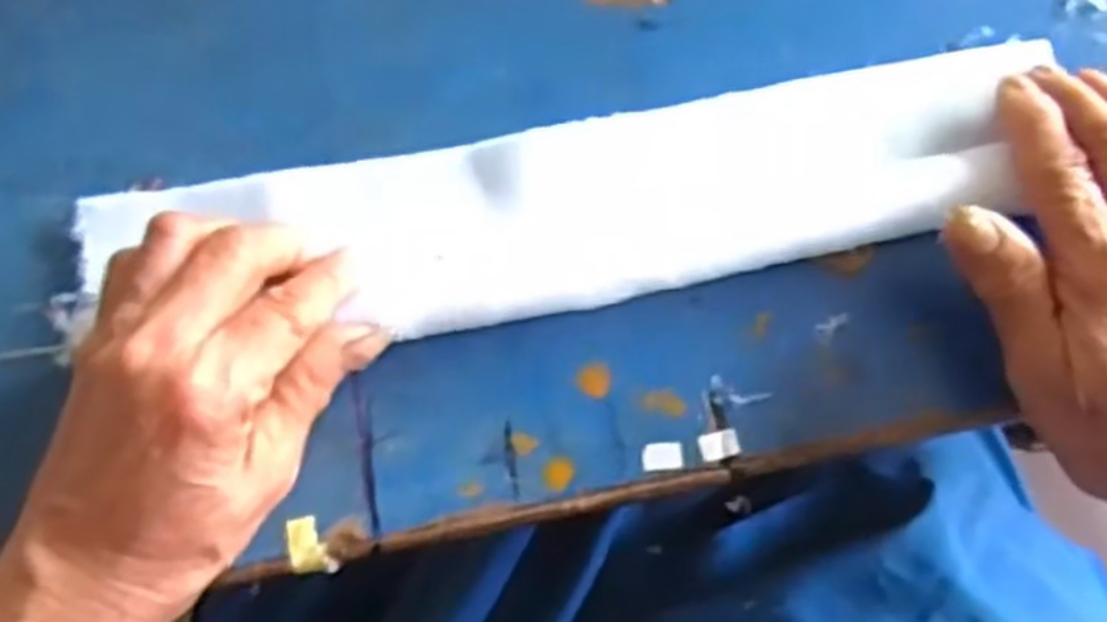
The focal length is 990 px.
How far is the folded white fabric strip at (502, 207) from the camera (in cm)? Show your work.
Edge pixels: (83, 291), (1004, 137)
Actual size ~ 30.6 cm
Size in pixels = sqrt((1004 - 83)**2 + (291 - 137)**2) = 934 px
Depth = focal length * actual size / size in pixels = 990 * 30.6 / 934 = 32.4 cm
